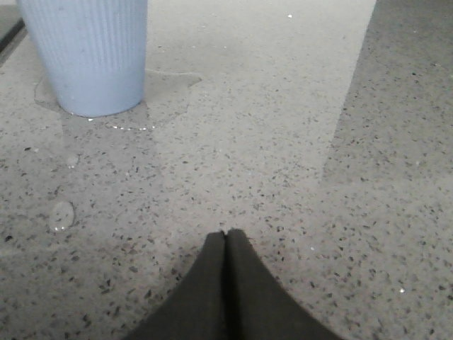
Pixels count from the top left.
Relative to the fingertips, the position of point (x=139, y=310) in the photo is lower.
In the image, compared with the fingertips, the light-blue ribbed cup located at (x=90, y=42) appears higher.
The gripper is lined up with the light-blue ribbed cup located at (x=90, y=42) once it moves 7.4 cm to the left and 6.5 cm up.
